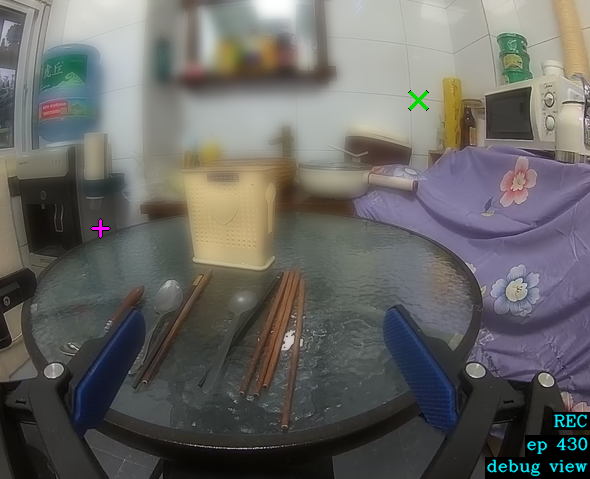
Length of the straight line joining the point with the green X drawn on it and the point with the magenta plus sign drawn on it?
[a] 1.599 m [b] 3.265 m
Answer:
[a]
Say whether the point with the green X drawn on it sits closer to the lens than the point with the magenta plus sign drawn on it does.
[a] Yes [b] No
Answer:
[b]
